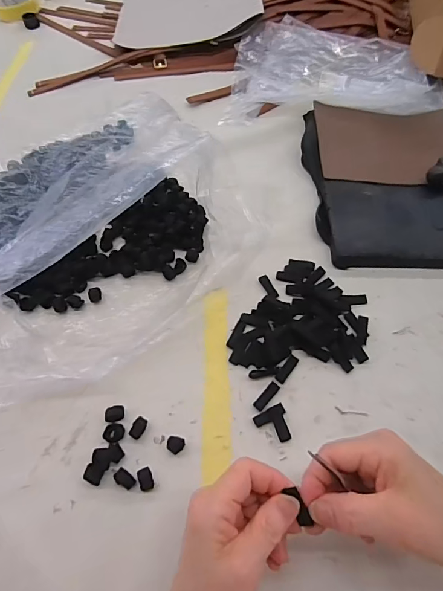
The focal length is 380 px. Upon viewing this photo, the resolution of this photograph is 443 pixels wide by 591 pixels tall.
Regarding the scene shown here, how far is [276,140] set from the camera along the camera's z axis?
0.549 meters

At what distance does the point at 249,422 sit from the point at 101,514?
137 millimetres

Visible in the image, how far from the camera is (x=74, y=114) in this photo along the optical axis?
55.8 centimetres

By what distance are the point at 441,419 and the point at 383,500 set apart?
14.3cm

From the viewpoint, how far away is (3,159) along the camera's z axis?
486 mm

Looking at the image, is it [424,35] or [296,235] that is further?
[424,35]

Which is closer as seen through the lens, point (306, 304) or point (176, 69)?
point (306, 304)

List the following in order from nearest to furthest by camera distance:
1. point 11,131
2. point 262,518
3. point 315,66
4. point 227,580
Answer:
point 227,580, point 262,518, point 11,131, point 315,66

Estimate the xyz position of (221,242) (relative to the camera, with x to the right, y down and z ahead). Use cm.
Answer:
(0.0, -5.9, 40.4)

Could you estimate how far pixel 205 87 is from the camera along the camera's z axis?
57.5 centimetres

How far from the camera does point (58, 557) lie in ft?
0.978

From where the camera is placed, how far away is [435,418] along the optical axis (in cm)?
34.4

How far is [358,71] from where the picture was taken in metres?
0.605

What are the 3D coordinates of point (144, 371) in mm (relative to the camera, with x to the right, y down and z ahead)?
(-73, 71, 363)

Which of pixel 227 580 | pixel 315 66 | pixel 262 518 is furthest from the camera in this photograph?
pixel 315 66

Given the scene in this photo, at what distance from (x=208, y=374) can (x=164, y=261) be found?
5.35 inches

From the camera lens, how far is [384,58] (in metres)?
0.615

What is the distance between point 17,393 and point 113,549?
0.479ft

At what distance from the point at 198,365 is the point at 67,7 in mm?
848

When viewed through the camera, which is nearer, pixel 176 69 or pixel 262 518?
pixel 262 518

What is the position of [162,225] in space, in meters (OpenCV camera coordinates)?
(-0.069, -0.083, 0.435)

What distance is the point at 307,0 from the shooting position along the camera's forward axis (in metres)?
0.677

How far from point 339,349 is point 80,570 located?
0.895 ft
